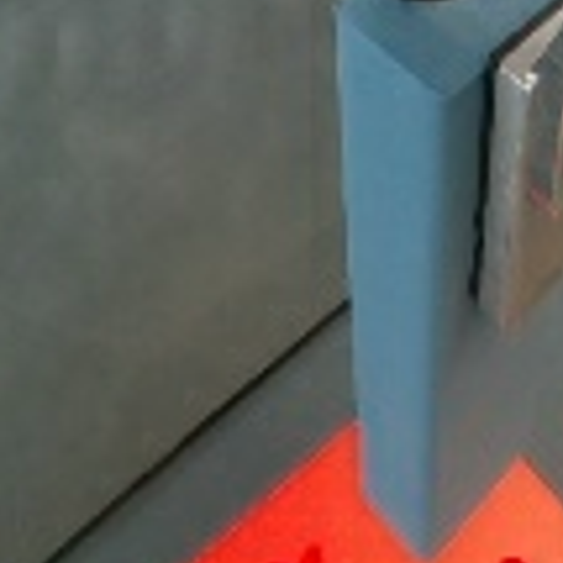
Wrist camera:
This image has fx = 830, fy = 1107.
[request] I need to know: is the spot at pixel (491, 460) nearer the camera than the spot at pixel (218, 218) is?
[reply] Yes
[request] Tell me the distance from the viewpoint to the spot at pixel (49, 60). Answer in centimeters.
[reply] 44.0 cm from the camera.
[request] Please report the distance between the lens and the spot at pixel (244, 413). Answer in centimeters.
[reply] The spot at pixel (244, 413) sits about 47.8 cm away.
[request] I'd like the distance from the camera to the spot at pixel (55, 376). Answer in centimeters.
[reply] I'd say 43.6 cm.
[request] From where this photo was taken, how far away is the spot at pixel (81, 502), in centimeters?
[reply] It's roughly 44.1 cm from the lens.
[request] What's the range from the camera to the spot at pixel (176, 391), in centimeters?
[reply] About 46.4 cm.
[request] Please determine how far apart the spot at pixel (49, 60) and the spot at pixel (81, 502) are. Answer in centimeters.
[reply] The distance is about 16.7 cm.
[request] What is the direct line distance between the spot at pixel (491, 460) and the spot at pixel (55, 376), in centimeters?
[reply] The distance is about 29.5 cm.
